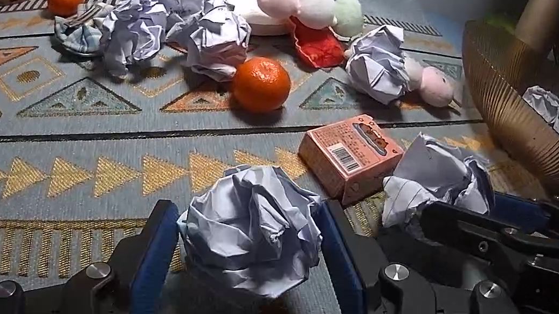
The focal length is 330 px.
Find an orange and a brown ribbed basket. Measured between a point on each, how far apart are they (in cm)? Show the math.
Orange: pixel (262, 82), depth: about 21.0 cm
Brown ribbed basket: pixel (502, 57), depth: about 34.7 cm
Gap across the image: about 34.6 cm
Depth gap = 34.7 - 21.0 = 13.7 cm
Total distance = sqrt(gap across the image^2 + depth gap^2) = sqrt(34.6^2 + 13.7^2) = 37.2 cm
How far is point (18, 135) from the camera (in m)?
0.171
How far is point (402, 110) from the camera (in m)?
0.269
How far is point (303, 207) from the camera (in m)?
0.112
